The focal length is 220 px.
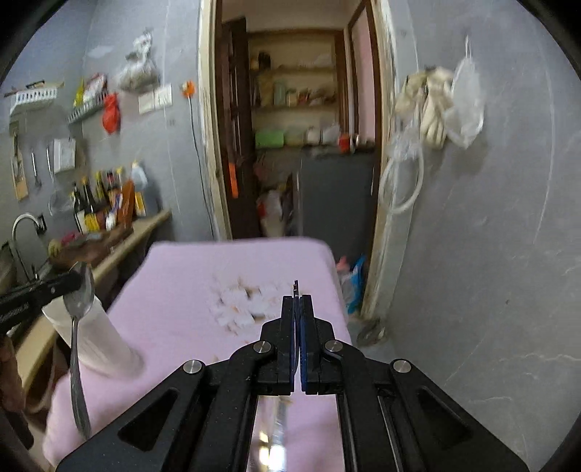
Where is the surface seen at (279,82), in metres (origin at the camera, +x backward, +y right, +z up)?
(-1.645, -0.113, 1.473)

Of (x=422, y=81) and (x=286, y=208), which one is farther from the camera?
(x=286, y=208)

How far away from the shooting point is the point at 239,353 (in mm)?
73

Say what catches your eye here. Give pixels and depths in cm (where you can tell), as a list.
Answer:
- white plastic utensil holder (96, 340)
- kitchen counter (120, 251): 57.0 cm
- grey wall (490, 236)
- pink table (182, 276): 46.4 cm
- open doorway (298, 145): 190.1 cm

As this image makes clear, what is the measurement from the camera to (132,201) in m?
0.744

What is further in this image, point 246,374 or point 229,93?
point 229,93

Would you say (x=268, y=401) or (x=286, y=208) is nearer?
(x=268, y=401)

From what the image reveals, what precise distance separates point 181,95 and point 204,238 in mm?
635

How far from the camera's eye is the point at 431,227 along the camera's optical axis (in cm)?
70.1

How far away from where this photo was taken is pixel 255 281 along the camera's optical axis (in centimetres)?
45.1

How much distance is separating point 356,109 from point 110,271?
1.956 meters

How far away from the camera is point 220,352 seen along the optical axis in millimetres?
294

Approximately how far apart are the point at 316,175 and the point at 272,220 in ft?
2.497

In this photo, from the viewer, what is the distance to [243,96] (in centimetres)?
134.6

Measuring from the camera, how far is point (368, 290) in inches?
44.61

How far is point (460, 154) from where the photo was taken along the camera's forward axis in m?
0.477

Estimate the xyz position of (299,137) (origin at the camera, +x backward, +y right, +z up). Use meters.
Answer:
(-1.868, 0.072, 0.975)

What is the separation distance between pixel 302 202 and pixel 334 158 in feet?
1.000
